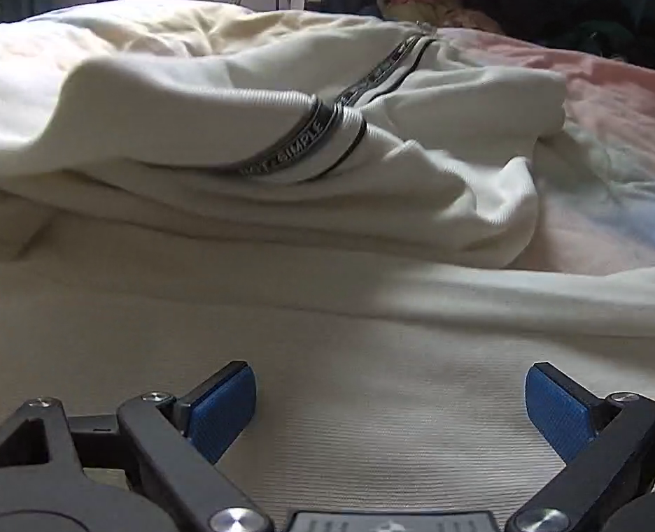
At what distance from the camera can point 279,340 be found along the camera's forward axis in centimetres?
21.6

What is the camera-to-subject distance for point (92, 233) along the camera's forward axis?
9.46 inches

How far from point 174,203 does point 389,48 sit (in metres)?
0.342

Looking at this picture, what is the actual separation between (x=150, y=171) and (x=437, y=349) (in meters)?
0.147

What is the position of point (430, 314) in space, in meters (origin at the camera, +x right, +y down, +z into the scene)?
(0.045, 0.022, 0.229)

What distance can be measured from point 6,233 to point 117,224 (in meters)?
0.059

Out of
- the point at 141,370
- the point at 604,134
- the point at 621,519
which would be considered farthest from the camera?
the point at 604,134

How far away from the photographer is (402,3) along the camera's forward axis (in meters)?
1.275

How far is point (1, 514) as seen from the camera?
5.8 centimetres

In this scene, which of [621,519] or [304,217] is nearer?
[621,519]

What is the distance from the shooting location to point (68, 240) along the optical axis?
23.7 centimetres

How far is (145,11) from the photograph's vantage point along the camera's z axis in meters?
0.505

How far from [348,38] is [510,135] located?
0.580ft

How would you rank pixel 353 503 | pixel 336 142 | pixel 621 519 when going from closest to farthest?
pixel 621 519 → pixel 353 503 → pixel 336 142

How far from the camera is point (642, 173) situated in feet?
1.351

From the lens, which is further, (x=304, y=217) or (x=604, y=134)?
(x=604, y=134)

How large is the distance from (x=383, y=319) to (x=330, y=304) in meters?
0.024

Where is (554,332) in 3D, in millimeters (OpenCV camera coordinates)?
(106, 32, 229)

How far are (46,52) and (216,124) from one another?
340 millimetres

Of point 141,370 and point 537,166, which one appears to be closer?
point 141,370

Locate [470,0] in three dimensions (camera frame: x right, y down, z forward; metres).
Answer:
(0.370, -0.718, 1.244)

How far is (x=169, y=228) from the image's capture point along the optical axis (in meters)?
0.243

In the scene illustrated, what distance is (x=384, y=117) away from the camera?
37.9 cm
